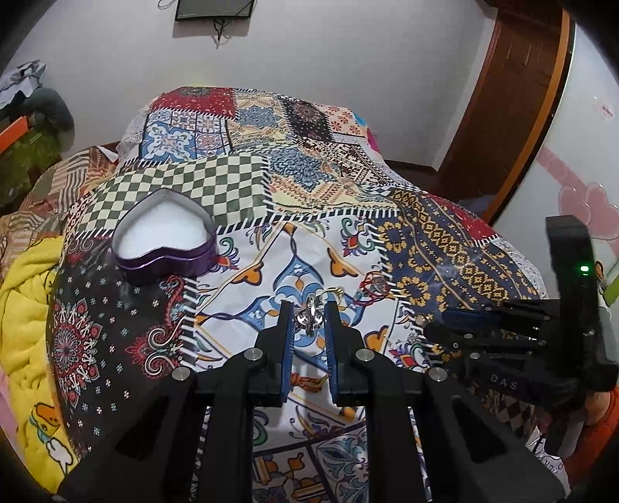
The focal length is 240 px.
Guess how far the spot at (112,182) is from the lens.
Estimated at 21.7 cm.

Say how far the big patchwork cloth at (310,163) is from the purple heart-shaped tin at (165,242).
roughly 25.3 cm

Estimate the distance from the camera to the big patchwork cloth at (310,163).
Maybe 35.6 cm.

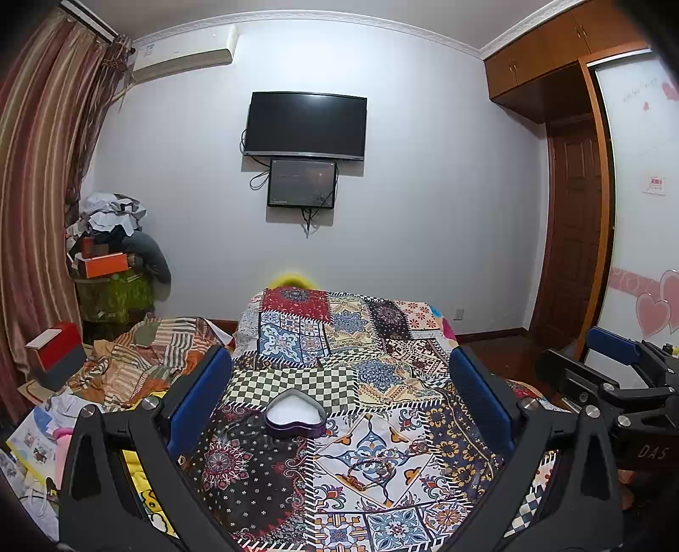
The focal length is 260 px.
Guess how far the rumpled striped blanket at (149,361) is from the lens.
Estimated at 71.5 cm.

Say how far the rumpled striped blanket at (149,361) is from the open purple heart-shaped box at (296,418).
roughly 71.2 cm

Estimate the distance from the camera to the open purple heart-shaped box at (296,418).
Maybe 37.2 cm.

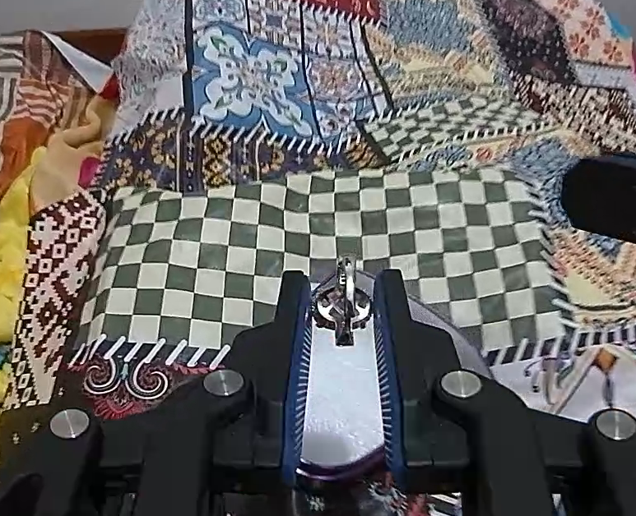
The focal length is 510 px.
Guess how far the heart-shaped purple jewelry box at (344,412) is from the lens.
Estimated at 20.1 cm.

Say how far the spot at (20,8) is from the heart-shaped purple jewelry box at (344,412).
roughly 153.8 cm

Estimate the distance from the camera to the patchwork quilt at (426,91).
Maybe 50.0 cm.

